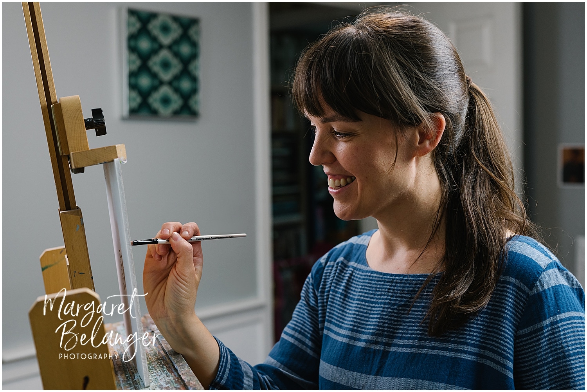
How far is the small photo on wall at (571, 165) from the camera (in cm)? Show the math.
Opposite edges: (571, 143), (571, 186)
True size ≈ 19.3 cm
Apparent size = 186 - 143 = 43 px
Focal length ≈ 490 px
Depth = focal length * true size / apparent size = 490 * 19.3 / 43 = 219.9 cm
